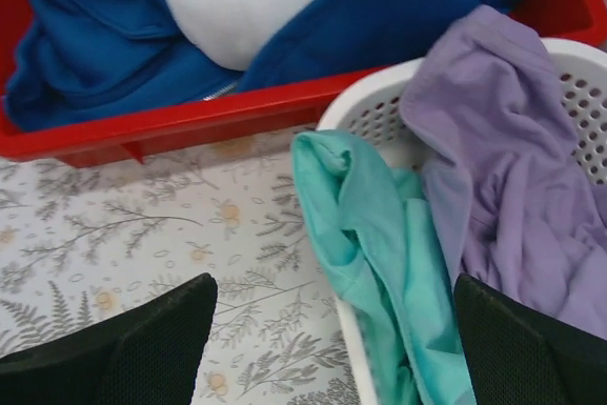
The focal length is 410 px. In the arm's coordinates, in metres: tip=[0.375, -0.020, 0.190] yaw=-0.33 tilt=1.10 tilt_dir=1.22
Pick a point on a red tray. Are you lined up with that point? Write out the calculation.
Red tray: pixel (158, 125)
Where the gripper would land if it went straight down: (329, 298)
Offset right in the picture ≈ -0.109 m
Offset up in the picture ≈ 0.109 m
Picture right, in the arm's axes = (cos(yaw), sin(yaw)) = (cos(-0.33), sin(-0.33)) = (0.946, -0.324)
Picture up, in the arm's axes = (-sin(yaw), cos(yaw)) = (0.324, 0.946)
Move = offset right * picture right + offset up * picture up = -0.109 * (0.946, -0.324) + 0.109 * (0.324, 0.946) = (-0.068, 0.138) m
Goal = tip + move = (0.375, -0.020) + (-0.068, 0.138) = (0.307, 0.118) m
Distance to move = sqrt((-0.068)^2 + 0.138^2) = 0.154 m
Lined up (within 0.02 m)? 0.154 >= 0.02, so no
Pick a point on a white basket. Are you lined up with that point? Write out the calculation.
White basket: pixel (590, 88)
Where the gripper would land if it went straight down: (329, 298)
Offset right in the picture ≈ 0.183 m
Offset up in the picture ≈ 0.146 m
Picture right, in the arm's axes = (cos(yaw), sin(yaw)) = (cos(-0.33), sin(-0.33)) = (0.946, -0.324)
Picture up, in the arm's axes = (-sin(yaw), cos(yaw)) = (0.324, 0.946)
Move = offset right * picture right + offset up * picture up = 0.183 * (0.946, -0.324) + 0.146 * (0.324, 0.946) = (0.220, 0.079) m
Goal = tip + move = (0.375, -0.020) + (0.220, 0.079) = (0.595, 0.059) m
Distance to move = sqrt(0.220^2 + 0.079^2) = 0.234 m
Lined up (within 0.02 m)? 0.234 >= 0.02, so no
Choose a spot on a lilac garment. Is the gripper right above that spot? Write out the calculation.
Lilac garment: pixel (525, 215)
Where the gripper would land if it went straight down: (329, 298)
Offset right in the picture ≈ 0.133 m
Offset up in the picture ≈ 0.057 m
Picture right, in the arm's axes = (cos(yaw), sin(yaw)) = (cos(-0.33), sin(-0.33)) = (0.946, -0.324)
Picture up, in the arm's axes = (-sin(yaw), cos(yaw)) = (0.324, 0.946)
Move = offset right * picture right + offset up * picture up = 0.133 * (0.946, -0.324) + 0.057 * (0.324, 0.946) = (0.144, 0.011) m
Goal = tip + move = (0.375, -0.020) + (0.144, 0.011) = (0.519, -0.009) m
Distance to move = sqrt(0.144^2 + 0.011^2) = 0.144 m
Lined up (within 0.02 m)? 0.144 >= 0.02, so no
